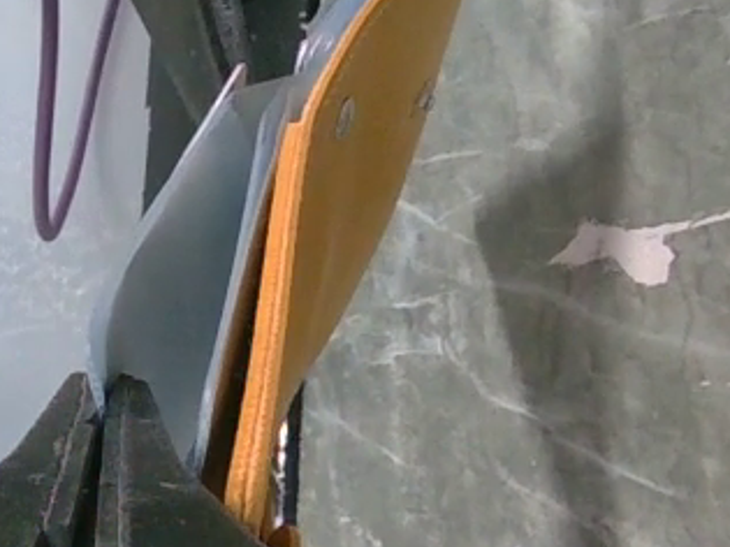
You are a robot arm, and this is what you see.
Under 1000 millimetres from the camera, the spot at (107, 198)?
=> Yes
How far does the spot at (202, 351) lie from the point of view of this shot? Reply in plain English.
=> The spot at (202, 351) sits about 132 millimetres away.
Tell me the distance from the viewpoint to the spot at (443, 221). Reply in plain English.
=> Looks like 293 millimetres.
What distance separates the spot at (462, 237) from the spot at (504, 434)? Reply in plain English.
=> I get 56 millimetres.
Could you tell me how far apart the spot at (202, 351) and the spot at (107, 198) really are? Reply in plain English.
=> I get 377 millimetres.
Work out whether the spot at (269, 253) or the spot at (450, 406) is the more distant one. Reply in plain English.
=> The spot at (450, 406) is further away.
